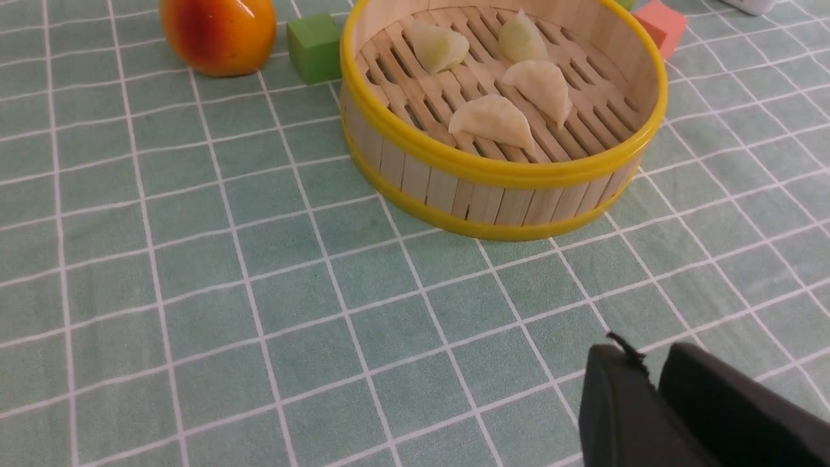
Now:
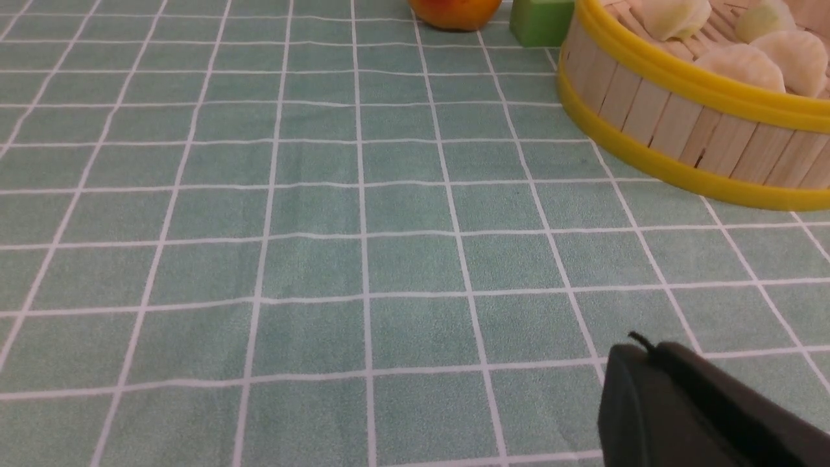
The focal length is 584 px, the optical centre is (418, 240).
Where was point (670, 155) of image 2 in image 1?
[443, 211]
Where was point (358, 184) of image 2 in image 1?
[156, 303]
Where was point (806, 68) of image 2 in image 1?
[553, 97]
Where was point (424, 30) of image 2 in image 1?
[201, 80]
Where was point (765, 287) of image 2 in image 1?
[527, 325]
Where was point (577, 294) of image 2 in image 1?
[374, 377]
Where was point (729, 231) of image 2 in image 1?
[498, 272]
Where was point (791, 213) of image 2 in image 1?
[549, 239]
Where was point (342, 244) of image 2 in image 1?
[150, 380]
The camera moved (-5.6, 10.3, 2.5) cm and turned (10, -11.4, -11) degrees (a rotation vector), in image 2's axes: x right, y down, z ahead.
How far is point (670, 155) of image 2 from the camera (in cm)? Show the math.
In image 1: (443, 211)
Lens distortion: small
Without the rotation = (443, 211) rotated by (-10, 11.4, 11) degrees = (558, 331)
Parallax in y = 331 - 155 = 176 px
Pixels from centre = 331 - 240 = 91 px
Depth = (focal length * move down - pixels from centre * move ahead) / parallax = (584 * 10.3 - 91 * 2.5) / 176 = (6015.2 - 227.5) / 176 = 5787.7 / 176 = 32.9 cm
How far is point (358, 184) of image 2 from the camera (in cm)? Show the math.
In image 1: (156, 303)
Lens distortion: small
Without the rotation = (156, 303) rotated by (-10, 11.4, 11) degrees = (264, 362)
Parallax in y = 362 - 184 = 178 px
Pixels from centre = 362 - 240 = 122 px
Depth = (focal length * move down - pixels from centre * move ahead) / parallax = (584 * 10.3 - 122 * 2.5) / 178 = (6015.2 - 305) / 178 = 5710.2 / 178 = 32.1 cm
